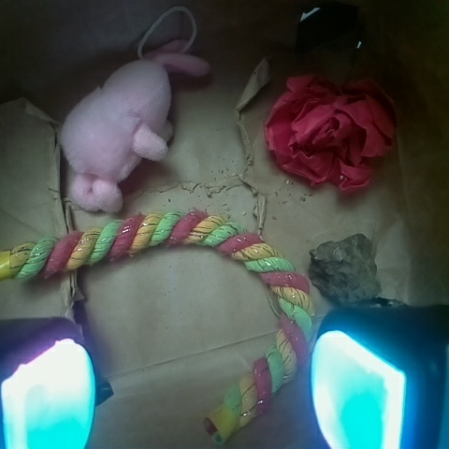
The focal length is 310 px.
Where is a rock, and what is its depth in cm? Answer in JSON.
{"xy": [346, 269], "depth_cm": 14.6}
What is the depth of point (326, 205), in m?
0.177
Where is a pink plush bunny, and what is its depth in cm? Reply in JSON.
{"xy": [115, 127], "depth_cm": 13.9}
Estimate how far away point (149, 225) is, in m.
0.158
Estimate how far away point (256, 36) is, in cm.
17.3
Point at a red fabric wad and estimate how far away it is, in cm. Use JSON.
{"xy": [332, 131], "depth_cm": 13.6}
